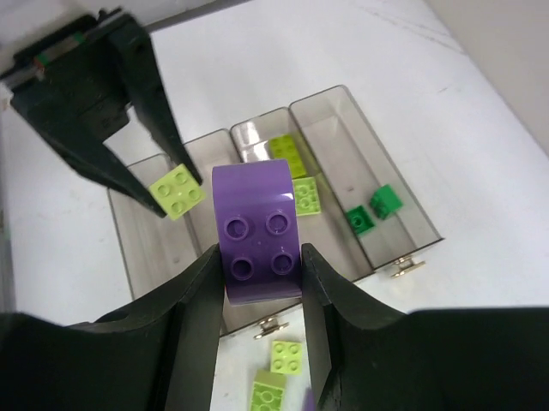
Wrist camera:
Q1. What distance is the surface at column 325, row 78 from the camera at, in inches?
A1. 19.7 inches.

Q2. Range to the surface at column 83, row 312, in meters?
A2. 0.399 meters.

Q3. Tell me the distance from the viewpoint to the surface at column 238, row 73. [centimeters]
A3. 51.3 centimeters.

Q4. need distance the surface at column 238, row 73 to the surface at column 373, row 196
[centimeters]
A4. 28.0 centimeters.

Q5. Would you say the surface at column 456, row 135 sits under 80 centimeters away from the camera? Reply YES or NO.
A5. YES.

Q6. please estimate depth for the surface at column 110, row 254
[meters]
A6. 0.422 meters.

